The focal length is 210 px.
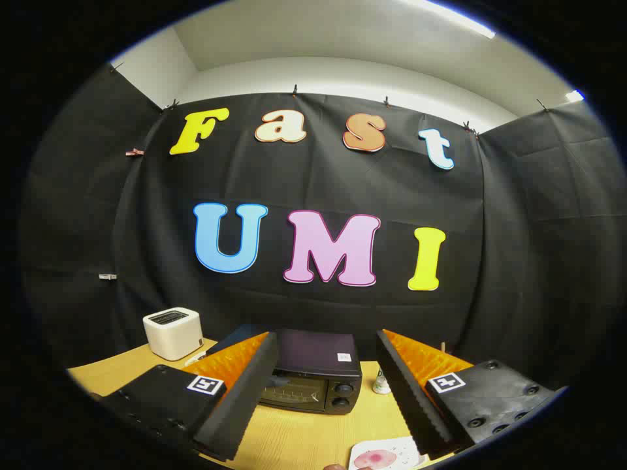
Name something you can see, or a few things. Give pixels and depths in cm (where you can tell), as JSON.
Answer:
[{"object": "wooden table", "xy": [298, 437]}, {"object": "white pop-up toaster", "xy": [172, 333], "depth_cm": 48.6}, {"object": "white plate", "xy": [383, 455]}, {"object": "black toaster oven", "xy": [314, 378], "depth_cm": 31.9}]

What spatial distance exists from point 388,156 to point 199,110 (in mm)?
1102

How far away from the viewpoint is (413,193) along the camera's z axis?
2.901 ft

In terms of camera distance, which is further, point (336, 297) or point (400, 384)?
point (336, 297)

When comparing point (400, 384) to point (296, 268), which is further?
point (296, 268)

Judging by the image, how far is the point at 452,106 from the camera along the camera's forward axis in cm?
109.6

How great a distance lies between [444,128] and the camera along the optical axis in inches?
39.09

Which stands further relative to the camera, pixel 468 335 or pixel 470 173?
pixel 470 173

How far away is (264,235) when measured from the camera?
0.818 meters

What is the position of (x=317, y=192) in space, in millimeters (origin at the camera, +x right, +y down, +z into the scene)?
(16, -200, 857)

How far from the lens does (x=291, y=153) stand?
88.0cm

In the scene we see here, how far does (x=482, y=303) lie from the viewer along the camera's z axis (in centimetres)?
77.1

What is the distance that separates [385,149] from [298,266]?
740 mm

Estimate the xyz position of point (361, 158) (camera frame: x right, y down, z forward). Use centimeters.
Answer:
(21.2, -39.9, 89.9)

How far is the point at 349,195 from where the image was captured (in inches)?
33.94

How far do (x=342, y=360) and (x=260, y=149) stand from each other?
0.945m

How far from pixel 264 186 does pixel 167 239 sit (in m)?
0.512

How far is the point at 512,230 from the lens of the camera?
2.560ft
